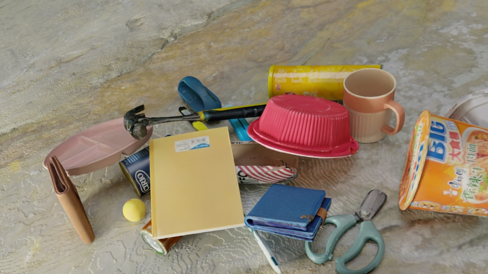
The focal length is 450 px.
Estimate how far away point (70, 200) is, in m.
0.757
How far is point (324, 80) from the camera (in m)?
0.850
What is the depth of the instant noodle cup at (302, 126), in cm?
76.8
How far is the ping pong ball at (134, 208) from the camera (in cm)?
78.5
